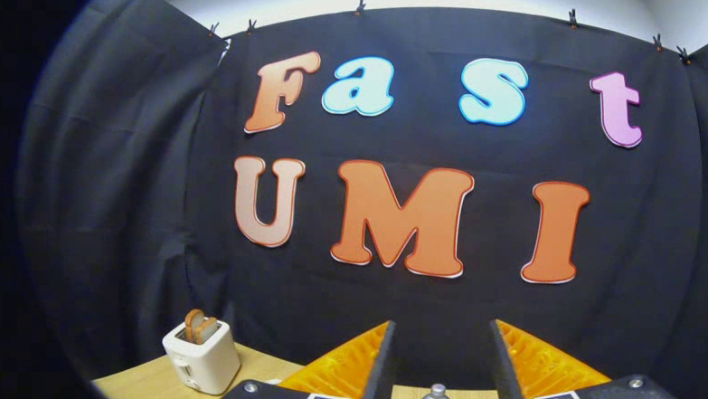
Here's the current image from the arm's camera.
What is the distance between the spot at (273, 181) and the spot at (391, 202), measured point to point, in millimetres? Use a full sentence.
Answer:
The distance separating the spot at (273, 181) and the spot at (391, 202) is roughly 389 millimetres.
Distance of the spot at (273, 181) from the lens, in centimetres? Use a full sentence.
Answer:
From the lens, the spot at (273, 181) is about 90.8 centimetres away.
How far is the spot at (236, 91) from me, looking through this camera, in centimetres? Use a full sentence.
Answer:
The distance between the lens and the spot at (236, 91) is 102.5 centimetres.
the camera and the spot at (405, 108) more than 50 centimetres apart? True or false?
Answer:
true
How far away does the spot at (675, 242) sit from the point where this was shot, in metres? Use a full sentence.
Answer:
Measured from the camera, the spot at (675, 242) is 0.460 metres away.
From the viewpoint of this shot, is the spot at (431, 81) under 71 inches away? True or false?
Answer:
true
